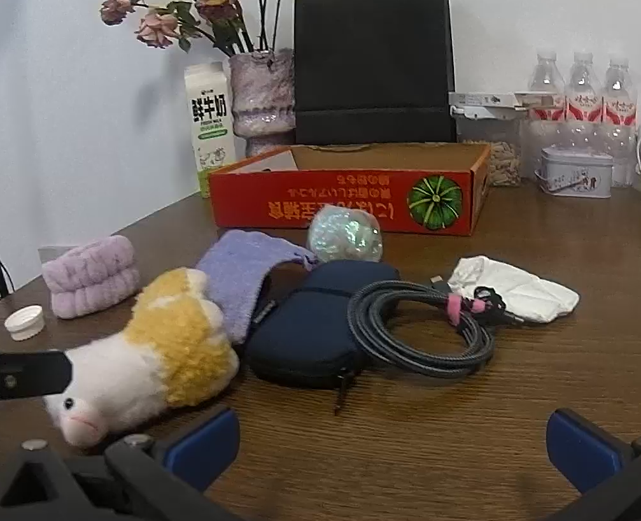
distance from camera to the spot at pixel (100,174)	1.111 m
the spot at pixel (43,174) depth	1.190 m
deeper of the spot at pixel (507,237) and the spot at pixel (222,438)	the spot at pixel (507,237)
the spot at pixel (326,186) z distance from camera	0.521 m
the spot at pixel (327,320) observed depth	0.285 m
